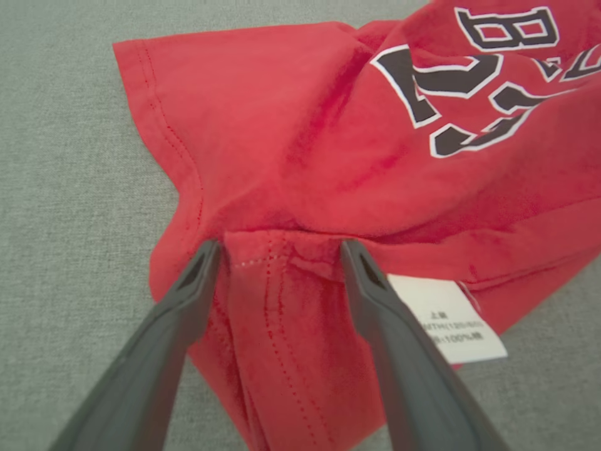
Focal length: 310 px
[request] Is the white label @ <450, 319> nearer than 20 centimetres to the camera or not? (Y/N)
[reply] Y
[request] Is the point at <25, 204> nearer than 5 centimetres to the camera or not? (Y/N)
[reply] N
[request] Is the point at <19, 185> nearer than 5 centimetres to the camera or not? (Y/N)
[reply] N
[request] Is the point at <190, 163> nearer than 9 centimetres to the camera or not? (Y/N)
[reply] N
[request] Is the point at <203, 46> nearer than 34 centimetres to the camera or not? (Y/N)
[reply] Y
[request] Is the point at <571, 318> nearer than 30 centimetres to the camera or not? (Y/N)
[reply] Y
